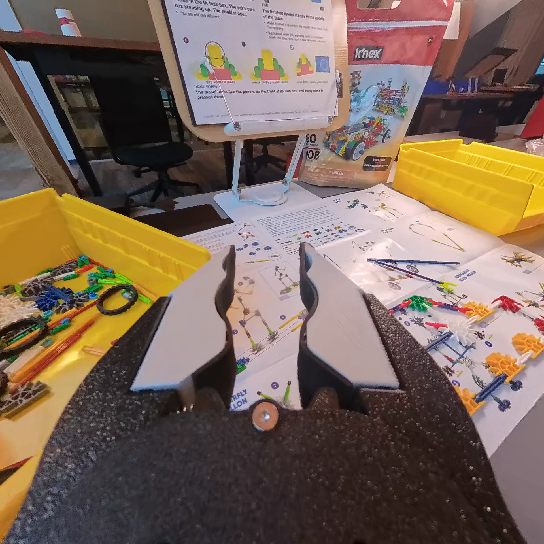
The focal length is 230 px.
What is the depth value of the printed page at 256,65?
362 mm
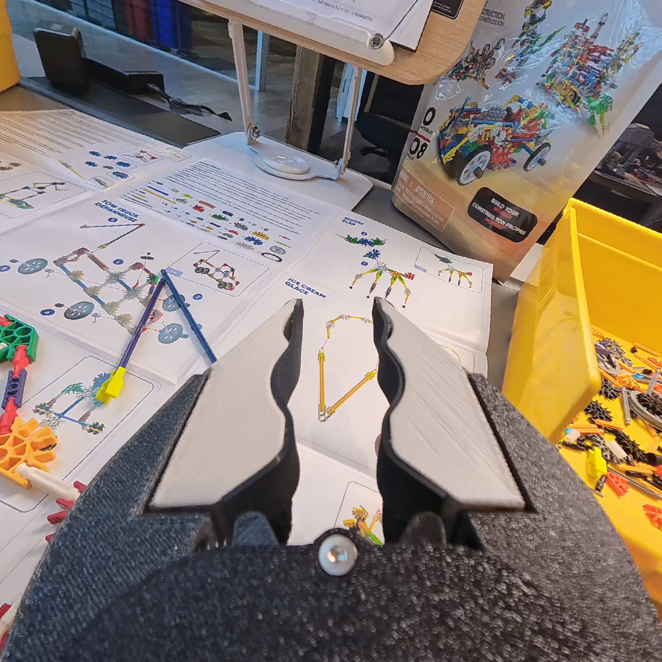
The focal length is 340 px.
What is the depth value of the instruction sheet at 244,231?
339 mm
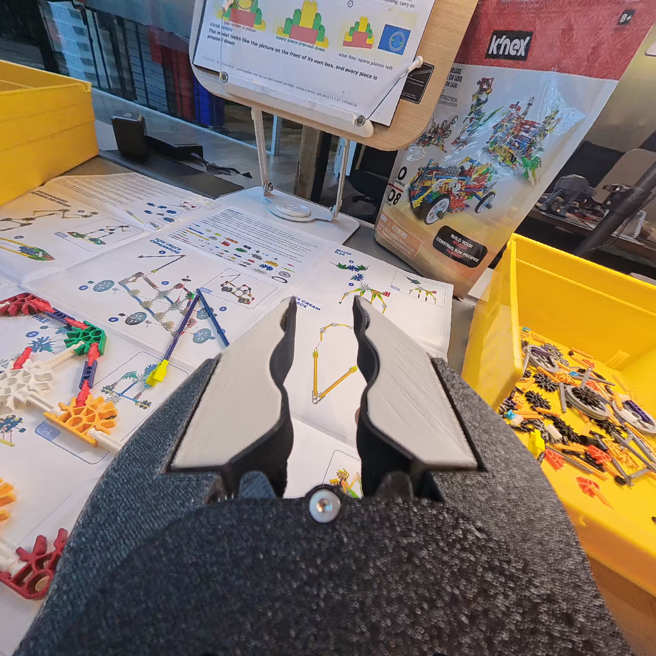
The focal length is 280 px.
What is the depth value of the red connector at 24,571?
117 mm
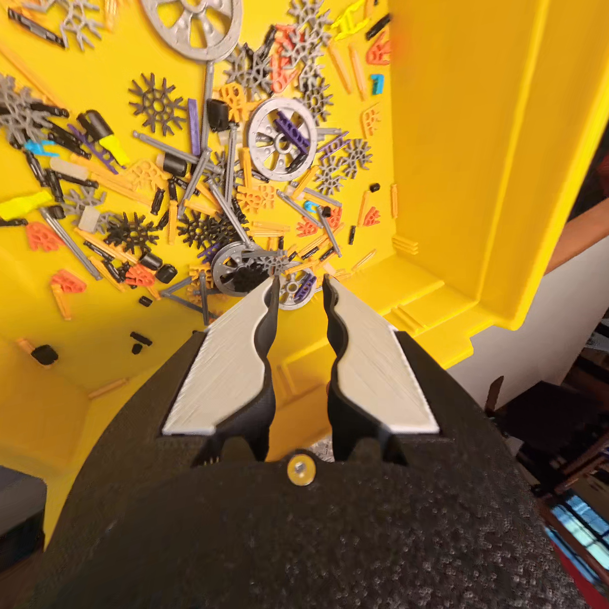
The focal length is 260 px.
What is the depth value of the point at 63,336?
154 mm
